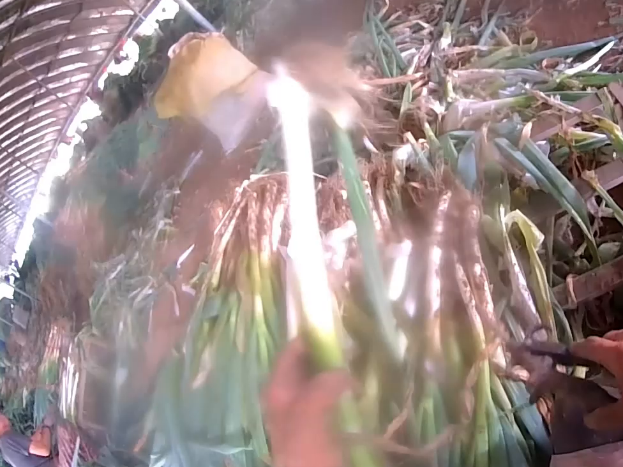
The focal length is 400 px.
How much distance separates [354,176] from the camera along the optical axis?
0.630 metres

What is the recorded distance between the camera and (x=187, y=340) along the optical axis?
2.312ft

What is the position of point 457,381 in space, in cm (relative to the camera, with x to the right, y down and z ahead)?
(18.9, 20.5, 48.4)

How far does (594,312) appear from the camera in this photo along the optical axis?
2.091 feet

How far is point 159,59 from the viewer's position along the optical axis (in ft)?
20.376

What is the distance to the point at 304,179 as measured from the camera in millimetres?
399

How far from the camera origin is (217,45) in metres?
1.770

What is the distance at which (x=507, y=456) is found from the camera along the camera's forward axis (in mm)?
403

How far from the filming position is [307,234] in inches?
15.14

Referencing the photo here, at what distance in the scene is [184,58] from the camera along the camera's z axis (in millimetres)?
1697
